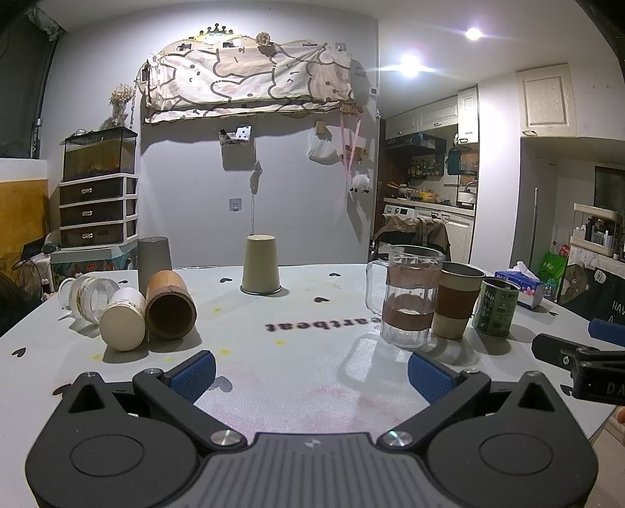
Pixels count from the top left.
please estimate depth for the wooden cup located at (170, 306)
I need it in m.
0.387 m
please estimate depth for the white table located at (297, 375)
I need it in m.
0.310 m
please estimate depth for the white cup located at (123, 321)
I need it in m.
0.304 m
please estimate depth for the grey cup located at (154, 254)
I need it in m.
0.456 m
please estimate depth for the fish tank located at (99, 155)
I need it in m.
0.852 m
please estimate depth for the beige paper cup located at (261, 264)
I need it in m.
0.537 m
